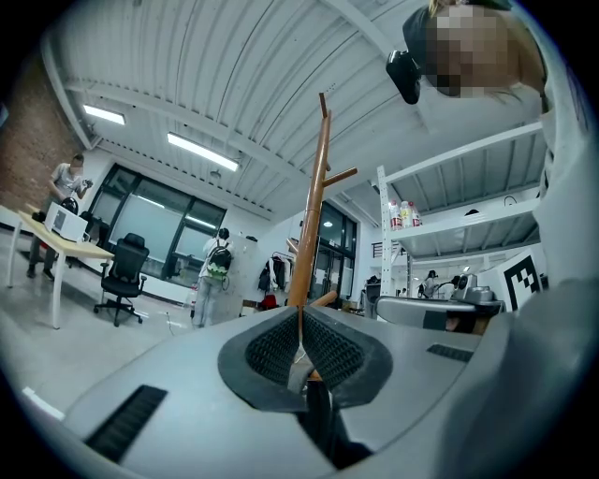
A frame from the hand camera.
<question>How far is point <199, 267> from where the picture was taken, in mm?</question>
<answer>3078</answer>
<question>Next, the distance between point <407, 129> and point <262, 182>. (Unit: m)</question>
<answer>2.684</answer>
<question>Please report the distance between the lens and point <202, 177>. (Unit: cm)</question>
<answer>285.8</answer>
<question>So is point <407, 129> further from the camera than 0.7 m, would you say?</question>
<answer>yes</answer>
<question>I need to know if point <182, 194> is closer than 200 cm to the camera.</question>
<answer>no</answer>
